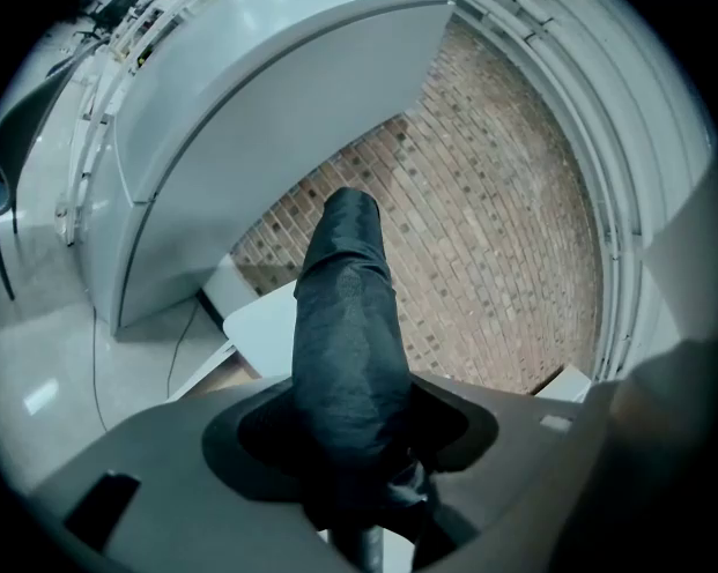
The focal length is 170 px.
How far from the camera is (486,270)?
0.771 m

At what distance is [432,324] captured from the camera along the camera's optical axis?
0.856 meters

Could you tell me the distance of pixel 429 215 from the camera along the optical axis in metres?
0.721

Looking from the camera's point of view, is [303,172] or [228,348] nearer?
[228,348]

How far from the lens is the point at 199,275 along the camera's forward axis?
2.241ft

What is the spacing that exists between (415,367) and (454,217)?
81.7cm

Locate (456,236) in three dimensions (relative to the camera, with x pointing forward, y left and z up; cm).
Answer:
(73.8, -45.0, 23.2)

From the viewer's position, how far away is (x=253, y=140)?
30.1cm

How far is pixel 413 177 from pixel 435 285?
50.9 centimetres

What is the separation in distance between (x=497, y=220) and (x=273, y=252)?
1.111 m

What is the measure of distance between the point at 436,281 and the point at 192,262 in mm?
1084

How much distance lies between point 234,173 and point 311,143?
0.265 meters

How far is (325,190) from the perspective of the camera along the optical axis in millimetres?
713

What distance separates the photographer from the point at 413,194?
70.1 centimetres

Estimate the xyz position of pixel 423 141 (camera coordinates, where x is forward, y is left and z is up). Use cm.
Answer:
(63.1, -29.7, 65.3)

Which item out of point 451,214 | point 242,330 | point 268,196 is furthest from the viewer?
point 451,214

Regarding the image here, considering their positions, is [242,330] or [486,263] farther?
[486,263]

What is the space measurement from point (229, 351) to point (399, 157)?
0.917 metres

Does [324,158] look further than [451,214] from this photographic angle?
No

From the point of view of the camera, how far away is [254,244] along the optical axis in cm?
78.7

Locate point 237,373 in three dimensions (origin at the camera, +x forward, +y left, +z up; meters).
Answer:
(0.381, 0.322, -0.235)

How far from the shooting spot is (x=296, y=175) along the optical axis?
1.927ft

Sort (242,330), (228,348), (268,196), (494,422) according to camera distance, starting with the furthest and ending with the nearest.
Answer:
(268,196), (228,348), (242,330), (494,422)
